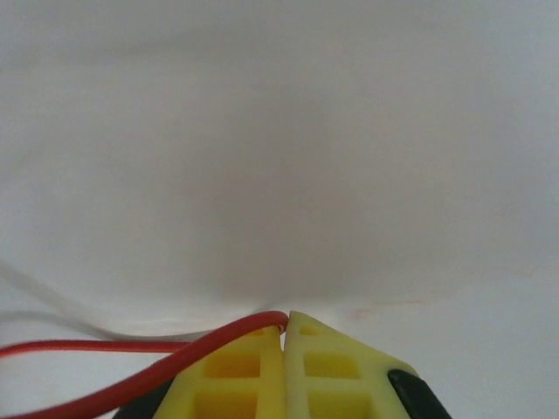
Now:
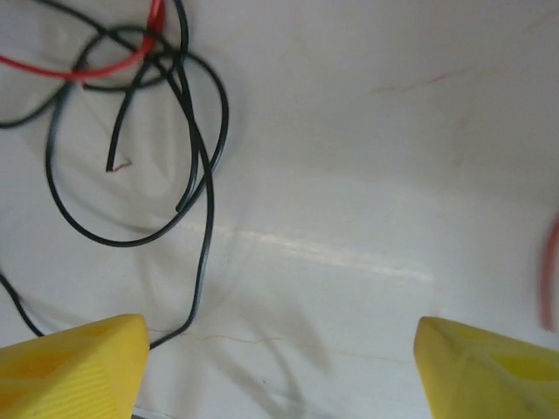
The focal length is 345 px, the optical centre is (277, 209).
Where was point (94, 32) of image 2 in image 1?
out of view
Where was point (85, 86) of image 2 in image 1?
out of view
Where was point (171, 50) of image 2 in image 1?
out of view
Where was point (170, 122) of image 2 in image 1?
out of view
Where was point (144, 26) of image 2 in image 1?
out of view
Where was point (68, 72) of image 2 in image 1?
out of view
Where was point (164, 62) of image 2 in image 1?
out of view
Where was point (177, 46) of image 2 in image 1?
out of view
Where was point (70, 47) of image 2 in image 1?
out of view
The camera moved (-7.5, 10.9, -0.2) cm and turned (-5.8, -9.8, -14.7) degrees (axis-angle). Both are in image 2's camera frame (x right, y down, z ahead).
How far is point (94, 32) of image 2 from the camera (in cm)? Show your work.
Match in image 1: out of view, so can't triangulate
Estimated depth ~ 15.7 cm
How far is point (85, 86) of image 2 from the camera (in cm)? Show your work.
Match in image 1: out of view, so can't triangulate
Estimated depth ~ 16.5 cm
